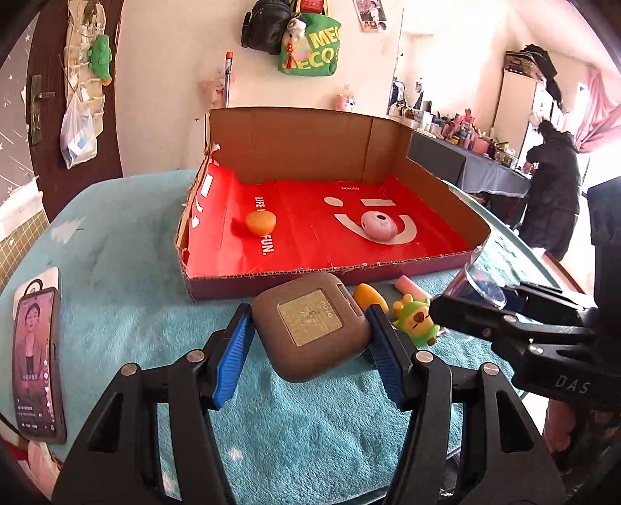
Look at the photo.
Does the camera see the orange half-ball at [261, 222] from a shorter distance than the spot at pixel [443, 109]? Yes.
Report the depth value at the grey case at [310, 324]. 0.102 meters.
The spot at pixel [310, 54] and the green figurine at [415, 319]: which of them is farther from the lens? The spot at pixel [310, 54].
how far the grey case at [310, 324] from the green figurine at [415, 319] 0.123 meters.
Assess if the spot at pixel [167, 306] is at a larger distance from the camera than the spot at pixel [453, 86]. No.
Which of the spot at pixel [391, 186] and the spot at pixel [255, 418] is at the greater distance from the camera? The spot at pixel [391, 186].
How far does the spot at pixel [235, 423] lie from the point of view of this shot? 0.126 meters.
